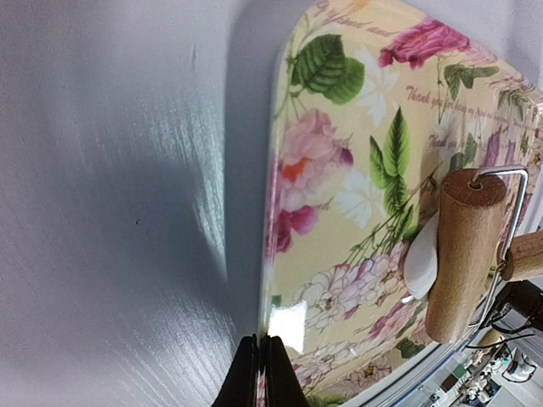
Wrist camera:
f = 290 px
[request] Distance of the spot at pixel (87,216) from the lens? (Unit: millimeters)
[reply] 61
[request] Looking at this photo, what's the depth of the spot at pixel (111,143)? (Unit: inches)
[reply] 2.2
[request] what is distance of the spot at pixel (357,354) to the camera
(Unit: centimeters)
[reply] 15.0
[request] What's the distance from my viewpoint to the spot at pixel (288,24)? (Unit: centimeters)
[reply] 6.1
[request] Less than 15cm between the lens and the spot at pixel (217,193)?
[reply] Yes.
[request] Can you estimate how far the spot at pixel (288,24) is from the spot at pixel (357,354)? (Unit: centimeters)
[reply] 16.6
